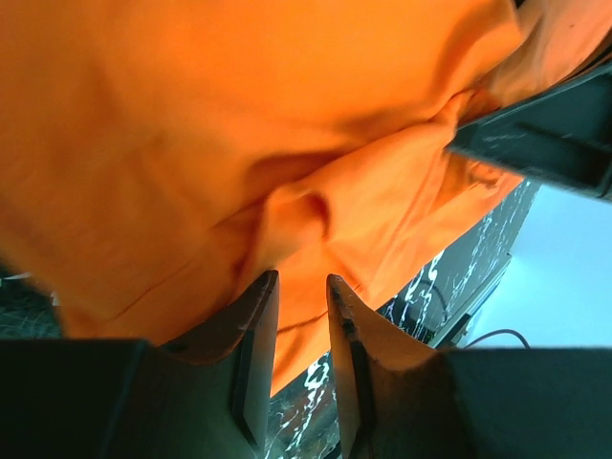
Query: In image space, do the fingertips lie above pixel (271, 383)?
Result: Yes
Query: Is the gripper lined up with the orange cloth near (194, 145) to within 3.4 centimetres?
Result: No
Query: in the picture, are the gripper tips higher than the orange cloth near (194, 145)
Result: No
